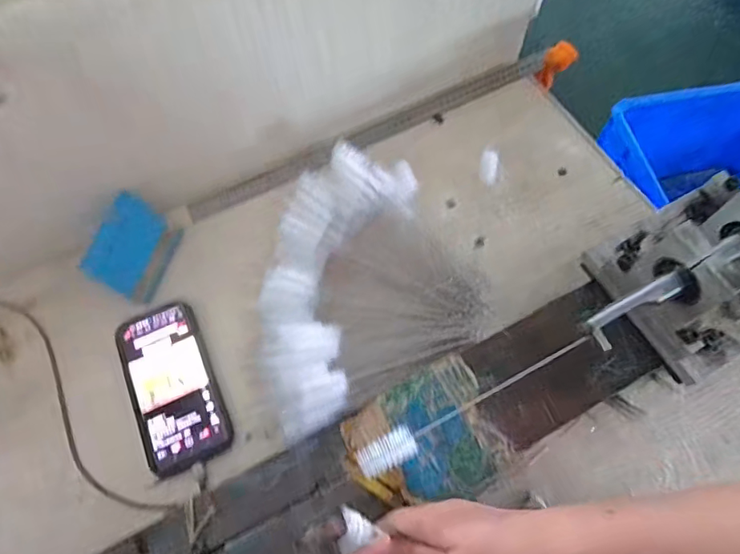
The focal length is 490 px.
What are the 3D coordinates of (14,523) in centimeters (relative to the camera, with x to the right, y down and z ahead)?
(-32.5, 22.5, 45.2)

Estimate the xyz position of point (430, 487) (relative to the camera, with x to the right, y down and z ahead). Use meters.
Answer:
(0.051, 0.177, 0.417)

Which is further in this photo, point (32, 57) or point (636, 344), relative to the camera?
point (636, 344)

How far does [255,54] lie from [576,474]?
50.8cm

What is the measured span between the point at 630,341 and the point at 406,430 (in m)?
0.224

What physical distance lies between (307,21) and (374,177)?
0.553 feet

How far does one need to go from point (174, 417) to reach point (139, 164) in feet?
0.883

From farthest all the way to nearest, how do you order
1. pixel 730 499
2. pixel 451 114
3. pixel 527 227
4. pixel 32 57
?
pixel 451 114, pixel 527 227, pixel 32 57, pixel 730 499

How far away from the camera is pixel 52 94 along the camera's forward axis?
434 mm

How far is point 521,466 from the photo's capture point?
1.545ft

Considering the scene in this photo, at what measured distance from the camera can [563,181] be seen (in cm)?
60.2

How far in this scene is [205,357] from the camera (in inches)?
19.97

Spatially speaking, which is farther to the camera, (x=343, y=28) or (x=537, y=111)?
(x=537, y=111)

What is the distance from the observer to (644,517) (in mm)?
322

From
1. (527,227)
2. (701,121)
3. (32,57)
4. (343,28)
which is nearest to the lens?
(32,57)

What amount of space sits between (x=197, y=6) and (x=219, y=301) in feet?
0.909

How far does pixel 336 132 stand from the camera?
1.968 ft

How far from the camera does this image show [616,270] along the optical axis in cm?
45.0

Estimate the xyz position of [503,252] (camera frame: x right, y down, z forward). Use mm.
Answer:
(155, -28, 575)

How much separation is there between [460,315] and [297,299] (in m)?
0.170

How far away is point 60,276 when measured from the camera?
1.812ft

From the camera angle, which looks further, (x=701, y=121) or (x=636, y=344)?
(x=701, y=121)

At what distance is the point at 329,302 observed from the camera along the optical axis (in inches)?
20.09
